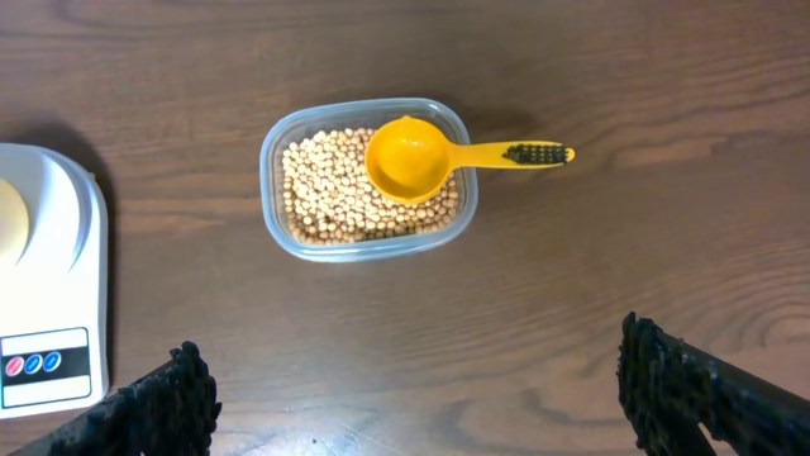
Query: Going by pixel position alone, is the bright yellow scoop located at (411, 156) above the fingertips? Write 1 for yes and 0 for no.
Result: 1
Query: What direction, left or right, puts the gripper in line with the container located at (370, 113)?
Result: left
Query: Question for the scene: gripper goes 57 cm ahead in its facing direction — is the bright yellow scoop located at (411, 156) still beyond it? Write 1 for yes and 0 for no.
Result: 0
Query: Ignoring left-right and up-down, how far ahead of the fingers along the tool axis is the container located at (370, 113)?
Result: 25.7 cm
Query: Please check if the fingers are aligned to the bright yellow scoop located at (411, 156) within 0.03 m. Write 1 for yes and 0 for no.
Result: 1
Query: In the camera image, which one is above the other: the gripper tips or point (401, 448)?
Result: the gripper tips
